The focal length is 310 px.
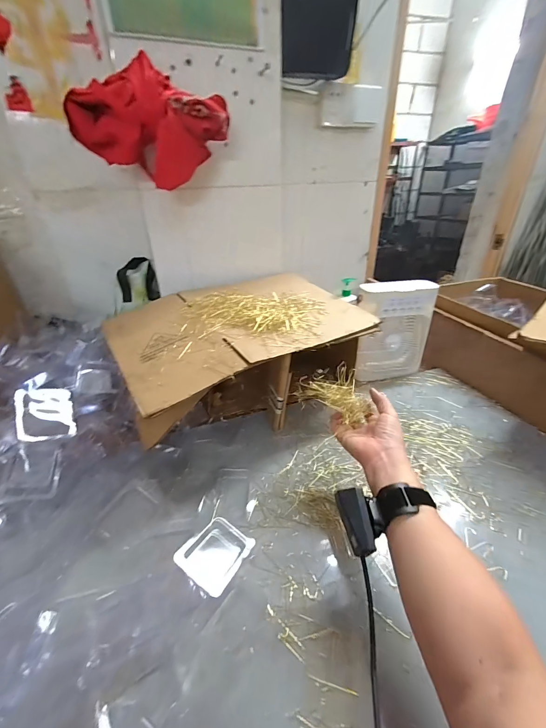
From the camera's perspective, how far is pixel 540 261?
1365 mm

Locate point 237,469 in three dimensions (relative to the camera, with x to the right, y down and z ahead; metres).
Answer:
(-0.067, 0.200, 0.594)

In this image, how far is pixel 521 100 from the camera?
1288 mm

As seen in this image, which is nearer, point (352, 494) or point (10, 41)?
point (352, 494)

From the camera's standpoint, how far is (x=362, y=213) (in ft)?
3.44

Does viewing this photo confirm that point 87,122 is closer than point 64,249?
Yes

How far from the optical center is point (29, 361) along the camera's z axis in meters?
0.62

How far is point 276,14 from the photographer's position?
0.64 m

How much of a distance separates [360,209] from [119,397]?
92.5cm

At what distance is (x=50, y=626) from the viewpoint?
37.2 centimetres

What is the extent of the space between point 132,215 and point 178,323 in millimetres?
424

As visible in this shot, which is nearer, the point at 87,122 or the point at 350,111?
the point at 87,122

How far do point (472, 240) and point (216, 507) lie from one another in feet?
5.71

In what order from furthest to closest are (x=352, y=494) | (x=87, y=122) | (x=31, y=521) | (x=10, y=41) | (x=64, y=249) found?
1. (x=64, y=249)
2. (x=10, y=41)
3. (x=87, y=122)
4. (x=31, y=521)
5. (x=352, y=494)

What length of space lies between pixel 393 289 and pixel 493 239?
3.472 ft

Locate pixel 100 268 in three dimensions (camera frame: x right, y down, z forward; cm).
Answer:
(-47.8, -26.7, 87.4)

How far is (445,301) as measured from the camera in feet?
2.81

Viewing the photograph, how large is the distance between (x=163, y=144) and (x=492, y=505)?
2.764 feet

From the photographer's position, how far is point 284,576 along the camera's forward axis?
1.429ft

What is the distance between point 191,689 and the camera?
33.9 cm

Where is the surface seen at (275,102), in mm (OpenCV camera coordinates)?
(6, -593, 713)

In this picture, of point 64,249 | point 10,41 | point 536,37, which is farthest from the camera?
point 536,37

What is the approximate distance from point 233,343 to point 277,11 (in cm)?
68.8
